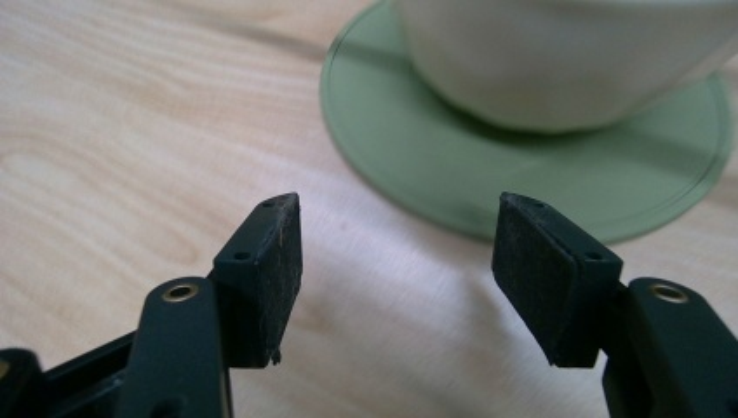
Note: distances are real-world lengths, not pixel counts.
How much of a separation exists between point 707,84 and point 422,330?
0.151 meters

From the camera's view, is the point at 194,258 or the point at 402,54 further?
the point at 402,54

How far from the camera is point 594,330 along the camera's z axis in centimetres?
7.0

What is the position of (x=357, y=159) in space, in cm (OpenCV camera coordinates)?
(-0.4, -1.8, 13.8)

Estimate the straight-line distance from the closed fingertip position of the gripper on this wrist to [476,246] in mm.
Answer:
28

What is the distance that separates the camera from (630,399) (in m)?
0.060

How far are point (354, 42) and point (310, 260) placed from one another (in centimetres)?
10.7

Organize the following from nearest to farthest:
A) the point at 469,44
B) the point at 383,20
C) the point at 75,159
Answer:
the point at 469,44, the point at 75,159, the point at 383,20

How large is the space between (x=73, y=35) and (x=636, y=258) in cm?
27.1

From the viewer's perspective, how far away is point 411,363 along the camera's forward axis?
104 mm

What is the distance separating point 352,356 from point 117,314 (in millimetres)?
74

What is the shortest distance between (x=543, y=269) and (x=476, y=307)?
0.039 metres

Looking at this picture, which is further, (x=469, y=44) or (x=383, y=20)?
(x=383, y=20)

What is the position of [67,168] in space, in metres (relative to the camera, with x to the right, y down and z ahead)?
(-0.119, -0.016, 0.148)

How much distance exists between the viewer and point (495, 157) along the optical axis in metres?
0.134

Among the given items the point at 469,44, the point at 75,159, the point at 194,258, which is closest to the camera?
the point at 469,44

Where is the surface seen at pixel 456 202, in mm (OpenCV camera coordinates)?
(29, -2, 126)

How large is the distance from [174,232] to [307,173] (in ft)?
0.164

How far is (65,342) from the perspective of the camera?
11.2 cm

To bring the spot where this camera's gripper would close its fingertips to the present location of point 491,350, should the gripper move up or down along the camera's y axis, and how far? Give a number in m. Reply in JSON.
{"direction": "down", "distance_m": 0.033}

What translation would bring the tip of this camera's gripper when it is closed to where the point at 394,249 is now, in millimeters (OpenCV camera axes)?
(-1, 7, 10)

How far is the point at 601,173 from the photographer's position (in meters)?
0.129

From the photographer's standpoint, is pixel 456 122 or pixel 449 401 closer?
pixel 449 401

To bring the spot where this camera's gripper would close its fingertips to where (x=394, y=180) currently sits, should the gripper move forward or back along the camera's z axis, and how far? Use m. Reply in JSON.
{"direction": "forward", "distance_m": 0.019}

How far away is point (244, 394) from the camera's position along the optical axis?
0.102 metres

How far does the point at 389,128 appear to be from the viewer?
0.144 metres

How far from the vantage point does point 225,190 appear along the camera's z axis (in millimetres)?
138
